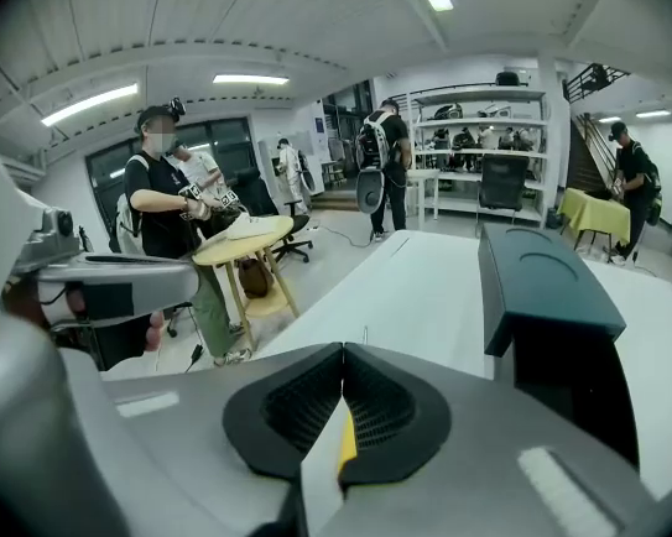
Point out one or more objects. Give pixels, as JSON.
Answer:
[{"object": "yellow handle", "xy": [345, 438]}, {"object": "cabinet", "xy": [543, 286]}]

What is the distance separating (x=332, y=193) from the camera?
453.6cm

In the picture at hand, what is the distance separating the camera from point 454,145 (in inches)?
79.84

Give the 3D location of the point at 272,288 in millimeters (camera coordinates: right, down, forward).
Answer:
(-434, 143, 1257)

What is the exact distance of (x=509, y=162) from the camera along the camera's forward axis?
129.6 cm

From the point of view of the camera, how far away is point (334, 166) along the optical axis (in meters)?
5.10

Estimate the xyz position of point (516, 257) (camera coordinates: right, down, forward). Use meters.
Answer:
(0.236, -0.010, 0.184)

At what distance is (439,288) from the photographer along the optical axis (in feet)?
0.90

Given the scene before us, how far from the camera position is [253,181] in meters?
1.94

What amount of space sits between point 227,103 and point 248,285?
14.523 ft

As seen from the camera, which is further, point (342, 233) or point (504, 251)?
point (342, 233)

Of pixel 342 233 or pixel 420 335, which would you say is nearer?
pixel 420 335

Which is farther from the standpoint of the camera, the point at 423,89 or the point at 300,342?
the point at 423,89

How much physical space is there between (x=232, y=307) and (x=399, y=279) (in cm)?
185.4

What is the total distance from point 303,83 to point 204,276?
440.3 cm

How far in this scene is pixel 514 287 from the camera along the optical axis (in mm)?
148

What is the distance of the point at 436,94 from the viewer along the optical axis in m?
1.72

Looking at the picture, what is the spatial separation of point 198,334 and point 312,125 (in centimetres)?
550.3
